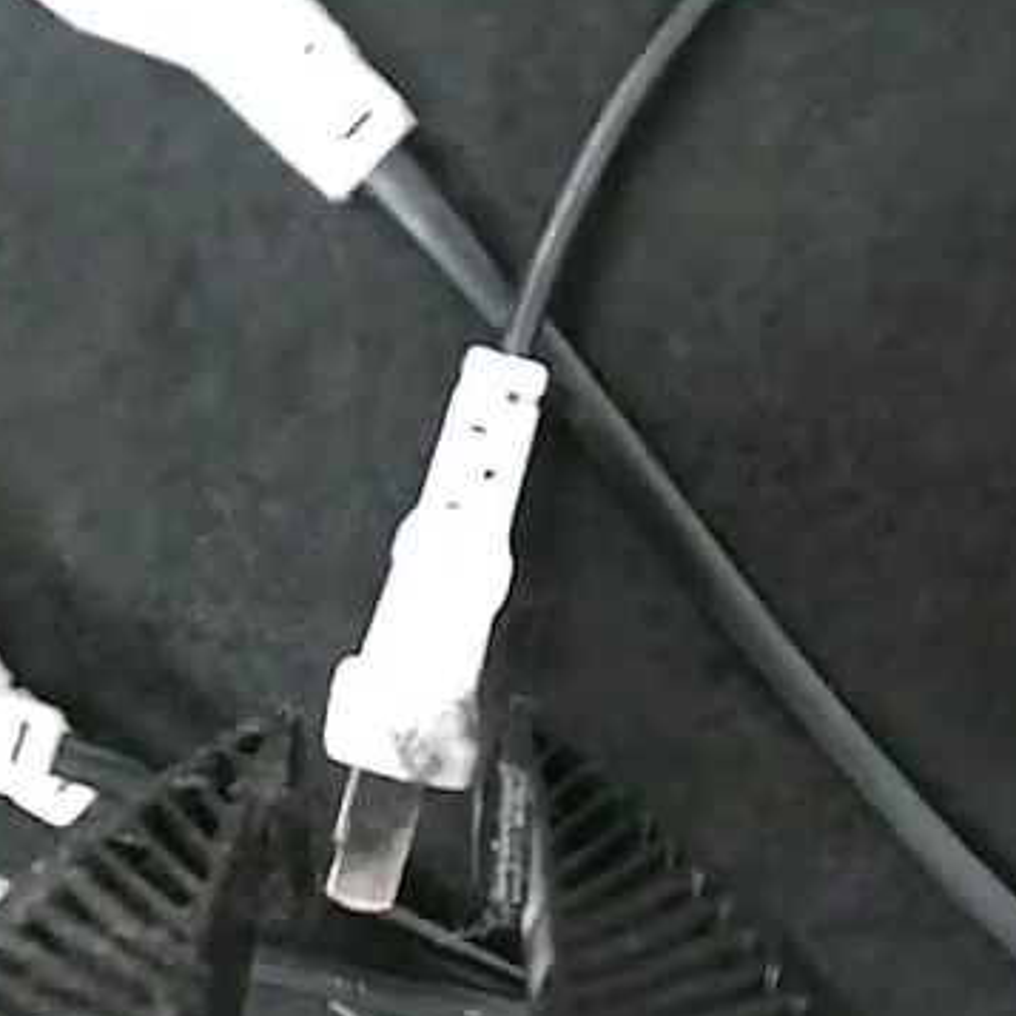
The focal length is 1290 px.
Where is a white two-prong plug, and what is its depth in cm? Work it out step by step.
Location: (402, 727)
Opposite edges: (370, 908), (474, 348)
Apparent size = √((474 − 370)² + (908 − 348)²) = 570 px
Actual size ≈ 5.4 cm
Depth = focal length × actual size / apparent size = 1290 × 5.4 / 570 = 12.2 cm
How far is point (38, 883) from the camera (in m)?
0.103
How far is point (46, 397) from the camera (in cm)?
13.1
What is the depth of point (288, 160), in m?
0.120
